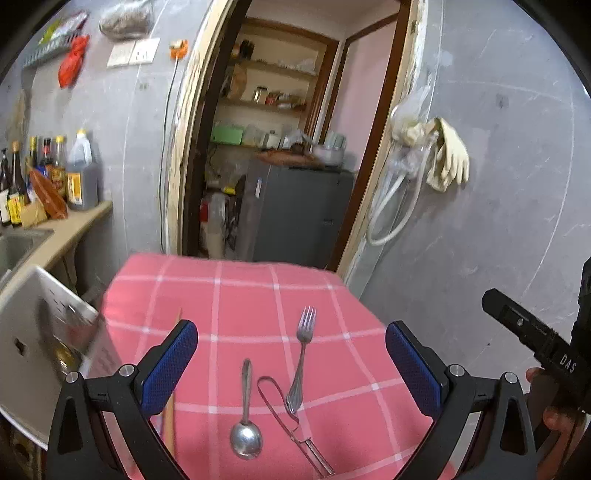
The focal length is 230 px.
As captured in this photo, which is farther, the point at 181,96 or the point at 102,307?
the point at 181,96

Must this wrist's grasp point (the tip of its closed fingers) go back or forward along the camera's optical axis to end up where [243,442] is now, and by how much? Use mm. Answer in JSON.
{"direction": "forward", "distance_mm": 43}

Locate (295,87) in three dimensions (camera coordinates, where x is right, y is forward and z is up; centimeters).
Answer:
(3.2, 161.5, 151.3)

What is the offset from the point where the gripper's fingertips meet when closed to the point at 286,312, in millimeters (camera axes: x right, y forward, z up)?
(-8, 229, -55)

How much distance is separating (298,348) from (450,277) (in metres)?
0.57

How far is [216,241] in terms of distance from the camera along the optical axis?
166.5cm

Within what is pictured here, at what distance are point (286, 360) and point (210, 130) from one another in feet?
4.93

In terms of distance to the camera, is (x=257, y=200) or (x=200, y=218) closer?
(x=257, y=200)

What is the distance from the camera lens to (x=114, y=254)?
0.65m

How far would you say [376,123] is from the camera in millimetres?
756

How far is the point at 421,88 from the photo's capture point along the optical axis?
0.57 m

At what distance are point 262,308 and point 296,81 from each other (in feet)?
6.76

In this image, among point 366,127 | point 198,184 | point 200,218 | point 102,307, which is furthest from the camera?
point 200,218

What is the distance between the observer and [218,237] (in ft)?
5.43

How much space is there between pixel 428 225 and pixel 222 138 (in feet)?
5.10

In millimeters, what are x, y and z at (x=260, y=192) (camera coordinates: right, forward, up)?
(-163, 1122, 331)

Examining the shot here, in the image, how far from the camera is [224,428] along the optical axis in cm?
18.7

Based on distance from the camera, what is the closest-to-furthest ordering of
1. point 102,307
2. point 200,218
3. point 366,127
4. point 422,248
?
point 102,307 < point 422,248 < point 366,127 < point 200,218

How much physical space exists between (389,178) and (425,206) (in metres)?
0.17

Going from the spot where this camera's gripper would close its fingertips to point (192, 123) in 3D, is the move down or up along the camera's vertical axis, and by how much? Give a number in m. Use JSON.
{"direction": "up", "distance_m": 0.448}

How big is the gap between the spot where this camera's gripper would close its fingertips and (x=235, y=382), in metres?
0.18

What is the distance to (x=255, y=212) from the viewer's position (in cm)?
119.8

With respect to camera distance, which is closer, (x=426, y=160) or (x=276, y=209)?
(x=426, y=160)

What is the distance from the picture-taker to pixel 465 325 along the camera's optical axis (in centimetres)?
51.4

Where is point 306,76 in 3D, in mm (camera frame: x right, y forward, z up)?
(121, 1515, 1573)

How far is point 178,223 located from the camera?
2.340 feet

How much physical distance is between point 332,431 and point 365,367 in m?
0.12
